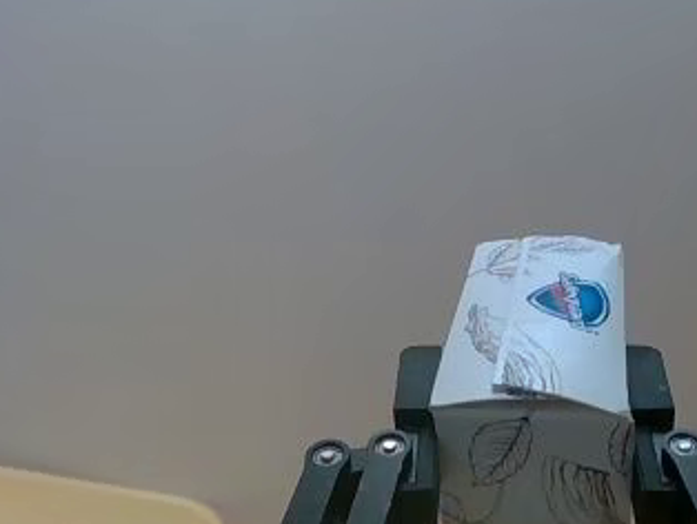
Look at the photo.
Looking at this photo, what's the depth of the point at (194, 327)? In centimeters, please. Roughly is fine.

Around 53 cm.

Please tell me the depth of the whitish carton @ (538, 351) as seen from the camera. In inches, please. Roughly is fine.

It's roughly 6 in from the lens.

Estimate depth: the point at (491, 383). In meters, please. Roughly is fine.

The depth is 0.15 m.

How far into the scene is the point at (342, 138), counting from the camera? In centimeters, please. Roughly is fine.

47 cm.

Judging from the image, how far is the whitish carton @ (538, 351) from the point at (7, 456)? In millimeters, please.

Roughly 524 mm.

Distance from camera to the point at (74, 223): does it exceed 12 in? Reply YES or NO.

YES

